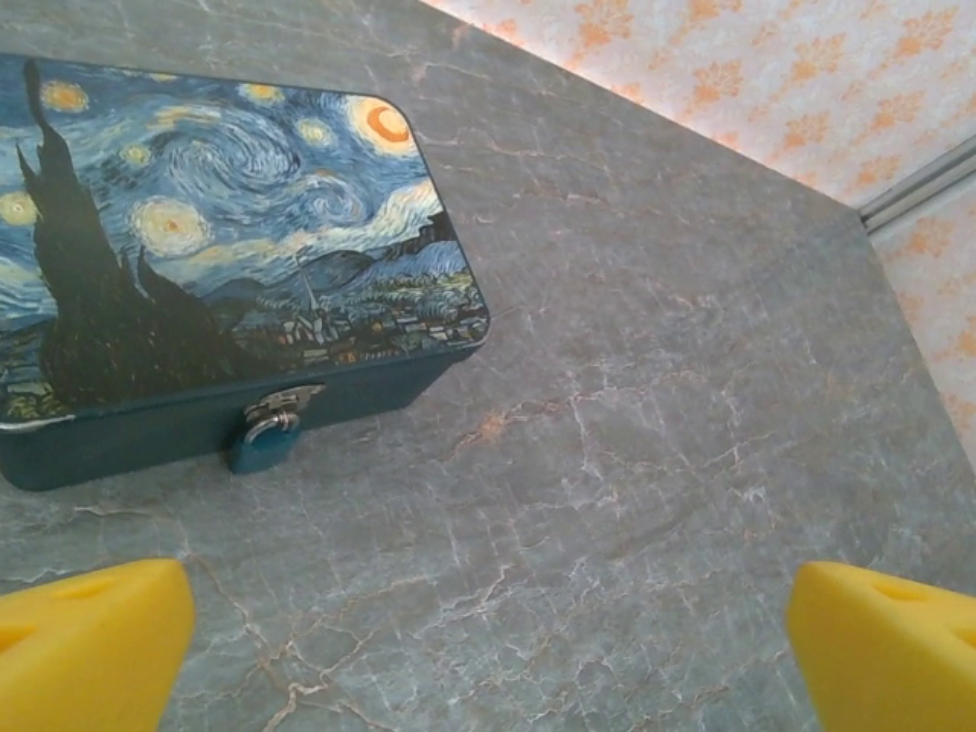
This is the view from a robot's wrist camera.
(1) Am I to the right of the starry-night tin at pixel (235, 270), meaning I should slide left? True or false?
Solution: True
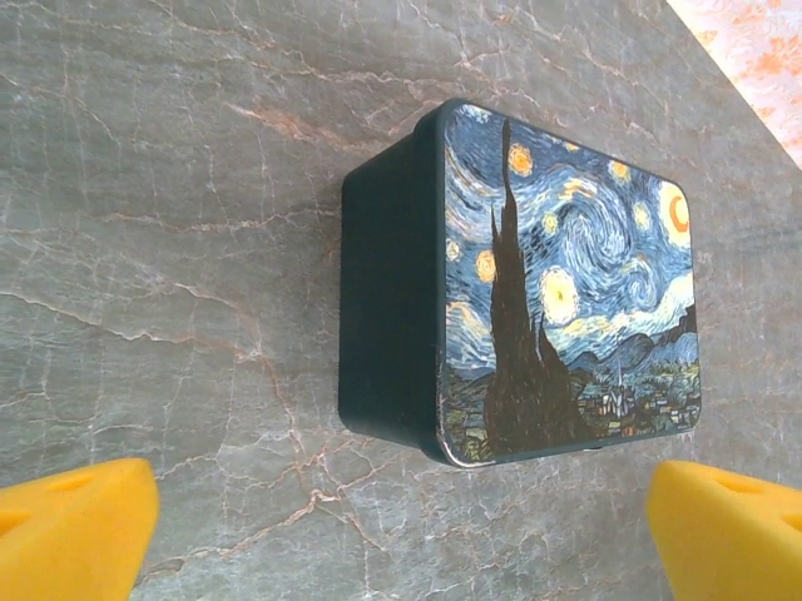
(2) Am I to the right of the starry-night tin at pixel (519, 309), meaning I should slide left? True or false?
Solution: False
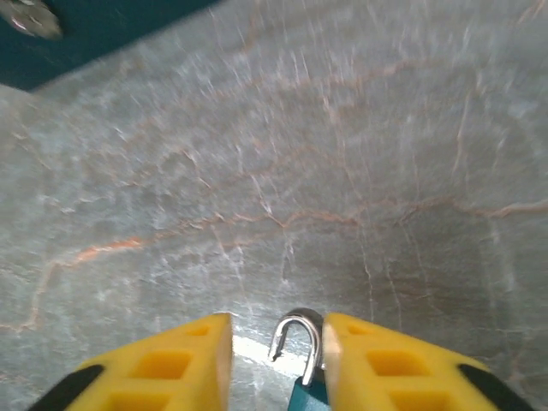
(3) Am I to the right of the padlock at pixel (309, 396), meaning I should slide left? True or false?
Solution: False
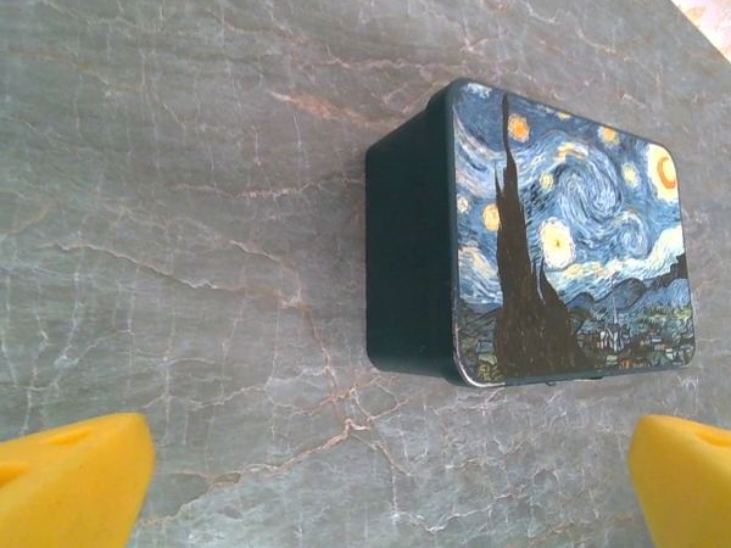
(4) Am I to the right of the starry-night tin at pixel (526, 262), meaning I should slide left? True or false?
Solution: False
